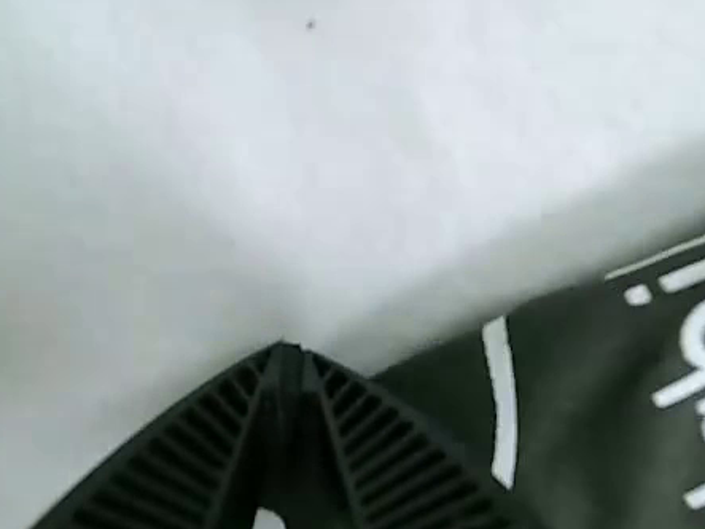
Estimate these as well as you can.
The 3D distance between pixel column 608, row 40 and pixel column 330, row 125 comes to 0.046 m.
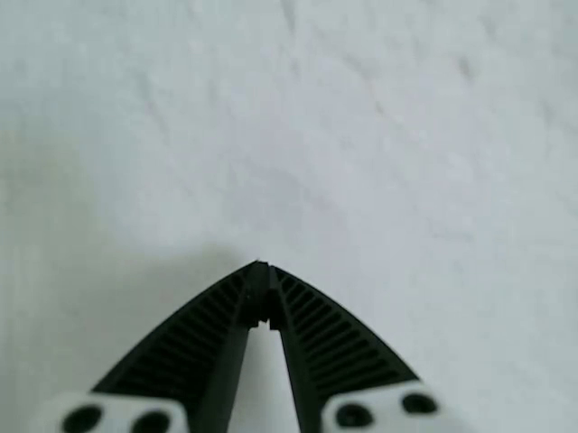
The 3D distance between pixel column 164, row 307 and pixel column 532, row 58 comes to 0.155 m.
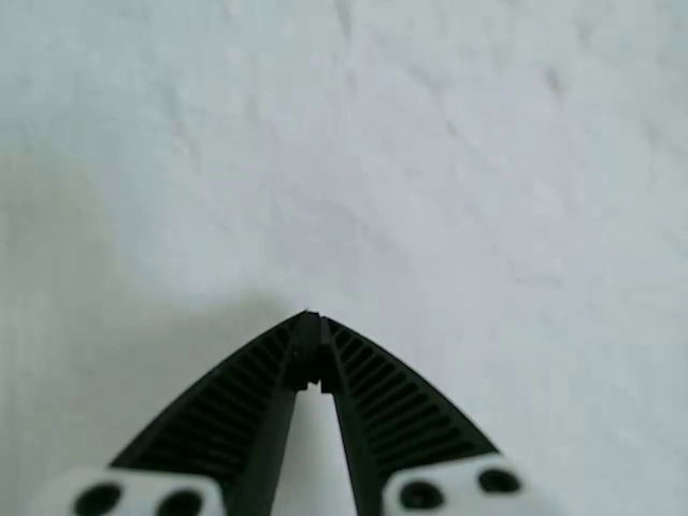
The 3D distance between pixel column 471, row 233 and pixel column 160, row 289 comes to 0.093 m.
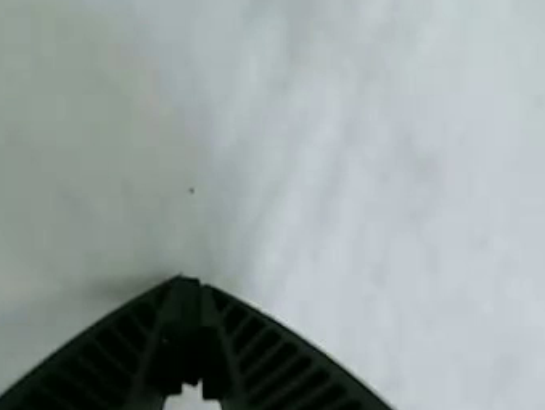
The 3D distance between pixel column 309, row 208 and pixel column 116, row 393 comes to 0.045 m.
